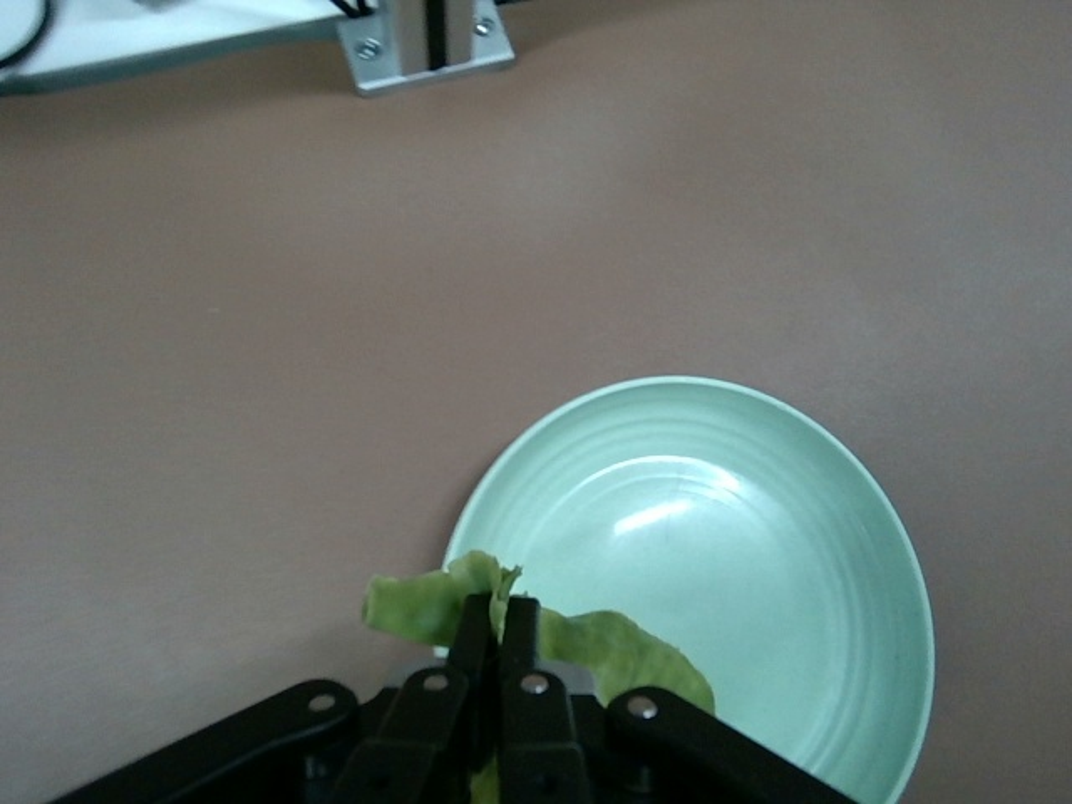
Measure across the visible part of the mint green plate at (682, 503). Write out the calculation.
True size ≈ 18.9 cm
Edge pixels: (529, 431), (932, 667)
Apparent size = √((932 − 529)² + (667 − 431)²) = 467 px
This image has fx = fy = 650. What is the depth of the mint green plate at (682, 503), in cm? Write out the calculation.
Distance = focal length × true size / apparent size = 650 × 18.9 / 467 = 26.3 cm
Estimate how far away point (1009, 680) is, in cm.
28.6
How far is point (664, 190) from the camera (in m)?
0.326
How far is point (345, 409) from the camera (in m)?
0.281
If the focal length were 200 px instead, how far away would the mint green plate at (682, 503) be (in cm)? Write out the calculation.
Distance = focal length × true size / apparent size = 200 × 18.9 / 467 = 8.1 cm
